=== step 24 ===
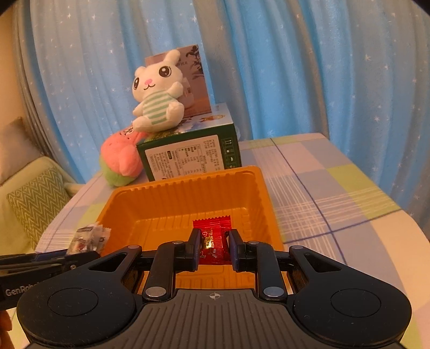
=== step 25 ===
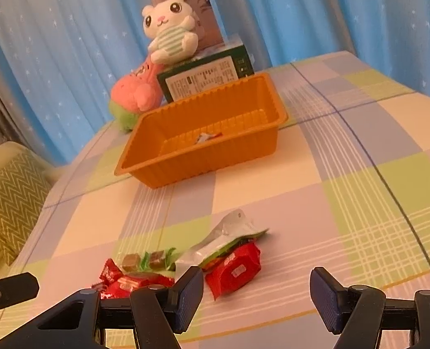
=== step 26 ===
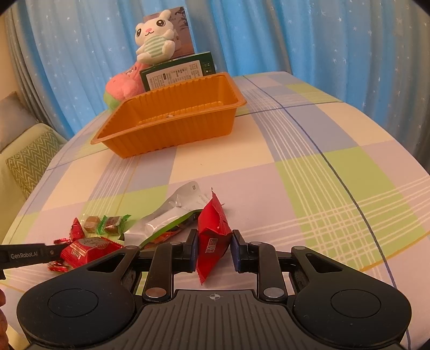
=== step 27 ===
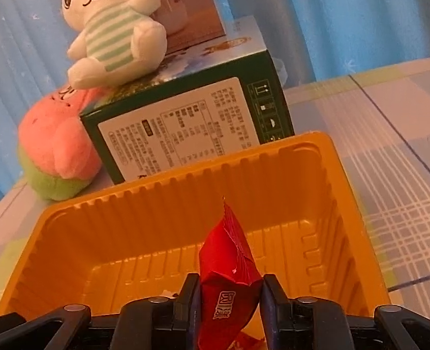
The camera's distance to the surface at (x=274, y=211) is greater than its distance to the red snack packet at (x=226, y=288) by 7.4 inches.
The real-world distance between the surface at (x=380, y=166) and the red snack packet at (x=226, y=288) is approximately 10.8 inches.
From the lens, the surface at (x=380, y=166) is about 13.6 inches away.
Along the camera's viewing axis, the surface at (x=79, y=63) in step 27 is 14.5 inches out.
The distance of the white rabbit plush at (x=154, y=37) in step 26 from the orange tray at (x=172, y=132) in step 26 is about 14.3 inches.
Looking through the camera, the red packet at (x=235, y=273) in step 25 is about 11.0 inches away.
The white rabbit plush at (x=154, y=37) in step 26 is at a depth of 17.1 inches.
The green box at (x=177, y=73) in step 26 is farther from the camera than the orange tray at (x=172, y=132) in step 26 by 6.4 inches.
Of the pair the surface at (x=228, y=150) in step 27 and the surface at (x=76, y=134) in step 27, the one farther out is the surface at (x=76, y=134) in step 27.
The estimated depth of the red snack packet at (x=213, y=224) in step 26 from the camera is 5.0 inches.
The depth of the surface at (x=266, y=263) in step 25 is 11.9 inches.
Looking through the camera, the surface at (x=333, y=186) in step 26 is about 8.1 inches away.
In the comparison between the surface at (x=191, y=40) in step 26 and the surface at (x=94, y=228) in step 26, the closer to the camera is the surface at (x=94, y=228) in step 26.
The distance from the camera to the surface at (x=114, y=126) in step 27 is 14.9 inches.
